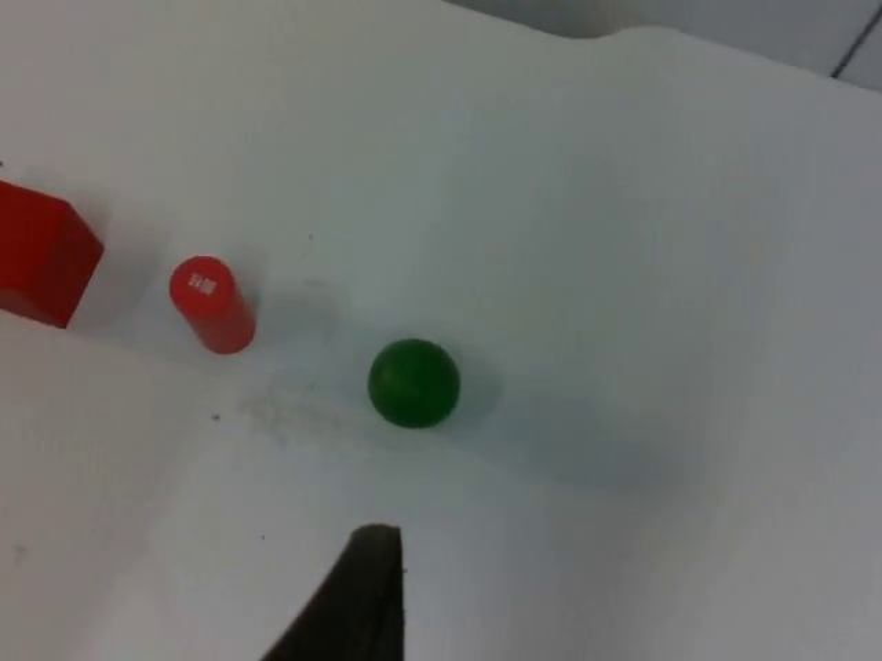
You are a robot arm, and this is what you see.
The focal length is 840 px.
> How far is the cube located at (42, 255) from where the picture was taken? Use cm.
38.7 centimeters
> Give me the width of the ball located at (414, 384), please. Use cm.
4.3 centimeters
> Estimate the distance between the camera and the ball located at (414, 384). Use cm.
39.0 centimeters
